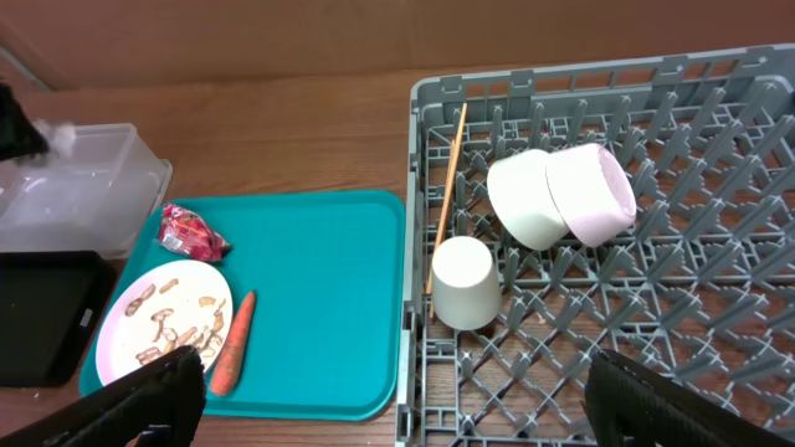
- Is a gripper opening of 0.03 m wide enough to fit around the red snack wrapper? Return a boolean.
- False
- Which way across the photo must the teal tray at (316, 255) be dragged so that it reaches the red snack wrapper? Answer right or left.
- Left
